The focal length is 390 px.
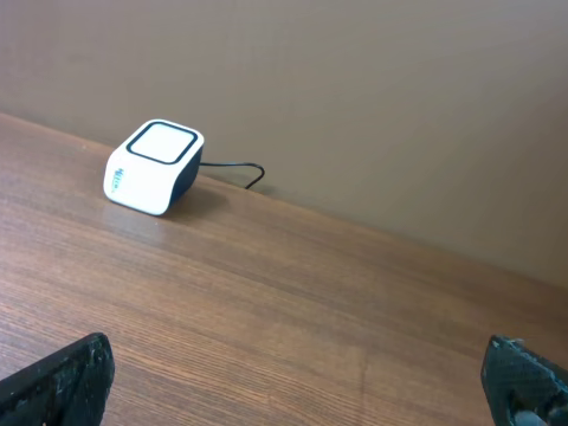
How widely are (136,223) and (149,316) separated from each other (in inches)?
6.29

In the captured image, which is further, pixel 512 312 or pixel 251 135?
pixel 251 135

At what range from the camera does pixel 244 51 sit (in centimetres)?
57.2

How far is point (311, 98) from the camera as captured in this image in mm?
582

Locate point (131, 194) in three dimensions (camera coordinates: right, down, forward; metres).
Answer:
(-0.190, -0.023, 0.488)

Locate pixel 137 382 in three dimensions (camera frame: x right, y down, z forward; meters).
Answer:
(-0.107, 0.125, 0.284)

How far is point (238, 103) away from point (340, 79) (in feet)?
0.531

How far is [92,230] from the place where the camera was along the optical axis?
435mm

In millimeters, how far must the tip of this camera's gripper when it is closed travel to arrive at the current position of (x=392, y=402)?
280

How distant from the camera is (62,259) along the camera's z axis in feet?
1.243

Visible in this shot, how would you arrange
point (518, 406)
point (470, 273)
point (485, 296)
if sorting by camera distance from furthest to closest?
point (470, 273), point (485, 296), point (518, 406)

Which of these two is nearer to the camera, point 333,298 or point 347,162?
point 333,298

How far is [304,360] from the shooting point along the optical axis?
1.129ft

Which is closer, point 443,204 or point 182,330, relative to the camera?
point 182,330

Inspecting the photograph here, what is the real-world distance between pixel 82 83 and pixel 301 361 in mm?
569

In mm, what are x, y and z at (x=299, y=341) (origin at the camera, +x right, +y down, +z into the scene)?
(16, 122, 364)

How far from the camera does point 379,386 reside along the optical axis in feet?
1.113

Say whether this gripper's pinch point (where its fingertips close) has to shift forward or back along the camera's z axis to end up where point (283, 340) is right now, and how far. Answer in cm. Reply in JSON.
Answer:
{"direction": "forward", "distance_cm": 26.5}

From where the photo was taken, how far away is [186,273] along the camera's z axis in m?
0.409

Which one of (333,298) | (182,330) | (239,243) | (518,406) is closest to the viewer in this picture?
(518,406)

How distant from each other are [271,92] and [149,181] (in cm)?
23.4

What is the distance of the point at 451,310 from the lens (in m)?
0.478

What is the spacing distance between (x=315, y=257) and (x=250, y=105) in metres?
0.263

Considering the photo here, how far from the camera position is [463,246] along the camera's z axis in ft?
2.083

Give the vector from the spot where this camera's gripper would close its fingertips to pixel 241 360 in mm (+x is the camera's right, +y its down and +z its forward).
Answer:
(-39, 90, 232)

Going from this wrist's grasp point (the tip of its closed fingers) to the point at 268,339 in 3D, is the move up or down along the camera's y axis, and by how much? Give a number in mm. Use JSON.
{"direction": "down", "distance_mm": 82}

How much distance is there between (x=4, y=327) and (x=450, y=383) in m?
0.387
